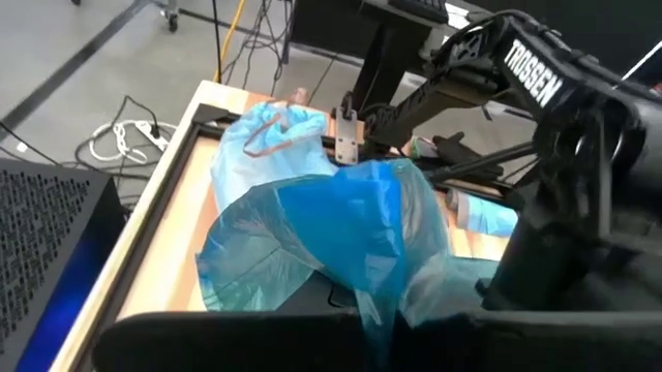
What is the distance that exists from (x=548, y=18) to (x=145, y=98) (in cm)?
269.8

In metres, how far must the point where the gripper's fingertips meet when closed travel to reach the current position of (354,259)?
0.031

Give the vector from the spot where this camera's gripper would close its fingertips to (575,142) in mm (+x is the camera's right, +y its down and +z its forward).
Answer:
(123, -45, 73)

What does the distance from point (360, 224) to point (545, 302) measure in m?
0.178

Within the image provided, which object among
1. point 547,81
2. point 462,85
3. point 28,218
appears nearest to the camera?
point 547,81

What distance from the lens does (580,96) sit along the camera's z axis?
0.621ft

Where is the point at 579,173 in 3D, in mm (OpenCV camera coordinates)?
(130, -9, 175)

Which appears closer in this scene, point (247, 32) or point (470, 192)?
point (470, 192)

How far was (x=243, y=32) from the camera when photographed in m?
2.393

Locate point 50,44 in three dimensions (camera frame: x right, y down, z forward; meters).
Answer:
(-1.536, -0.785, 1.798)

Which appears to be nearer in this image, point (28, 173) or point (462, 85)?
point (462, 85)

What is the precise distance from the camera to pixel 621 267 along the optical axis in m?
0.160

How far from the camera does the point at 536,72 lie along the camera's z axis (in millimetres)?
244

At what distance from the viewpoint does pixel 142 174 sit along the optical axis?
1.439m

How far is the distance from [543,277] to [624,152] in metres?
0.081

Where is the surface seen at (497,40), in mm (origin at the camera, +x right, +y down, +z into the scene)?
(150, -137, 306)

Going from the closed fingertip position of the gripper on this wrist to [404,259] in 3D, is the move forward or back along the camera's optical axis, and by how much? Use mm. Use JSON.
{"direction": "back", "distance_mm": 31}

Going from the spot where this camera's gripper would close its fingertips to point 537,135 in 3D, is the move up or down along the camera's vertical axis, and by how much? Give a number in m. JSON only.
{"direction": "up", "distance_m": 0.054}

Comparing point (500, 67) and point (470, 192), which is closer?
point (500, 67)

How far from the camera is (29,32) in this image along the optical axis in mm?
1810

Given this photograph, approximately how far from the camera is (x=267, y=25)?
8.397 ft

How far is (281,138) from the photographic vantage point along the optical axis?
1.873 ft

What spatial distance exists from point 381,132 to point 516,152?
0.965ft

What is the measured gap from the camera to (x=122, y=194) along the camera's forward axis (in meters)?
1.350

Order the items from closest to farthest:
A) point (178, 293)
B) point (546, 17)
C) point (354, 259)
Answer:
point (354, 259) < point (178, 293) < point (546, 17)

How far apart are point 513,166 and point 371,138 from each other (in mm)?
414

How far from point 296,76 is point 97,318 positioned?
2.072 metres
